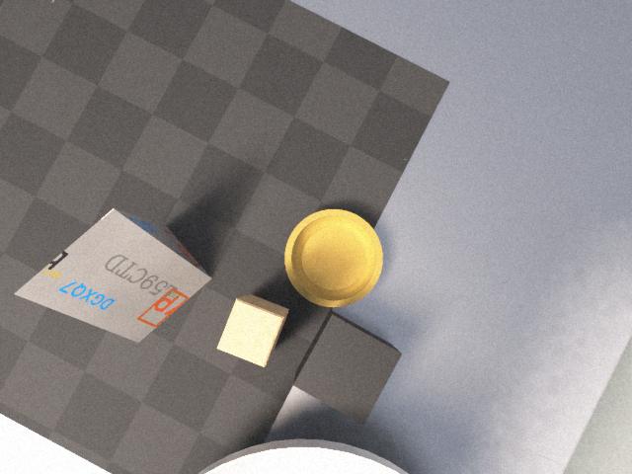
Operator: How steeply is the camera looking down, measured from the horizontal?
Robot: 86 degrees
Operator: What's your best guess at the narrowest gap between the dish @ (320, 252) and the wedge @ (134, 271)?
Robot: 43 mm
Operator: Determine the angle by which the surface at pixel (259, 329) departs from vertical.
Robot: 90 degrees
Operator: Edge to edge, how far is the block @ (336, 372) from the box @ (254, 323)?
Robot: 16 mm
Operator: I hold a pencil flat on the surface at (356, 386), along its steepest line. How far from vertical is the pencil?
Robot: 90 degrees
